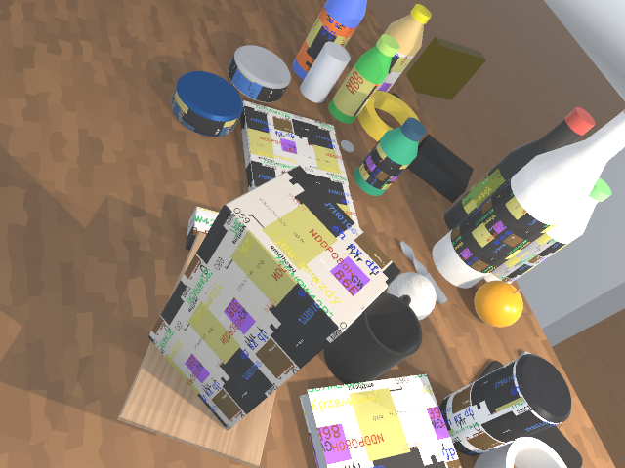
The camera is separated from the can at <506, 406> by 48.6 centimeters.
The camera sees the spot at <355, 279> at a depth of 28.9 centimeters.
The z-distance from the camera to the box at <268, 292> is 28.5 centimeters.
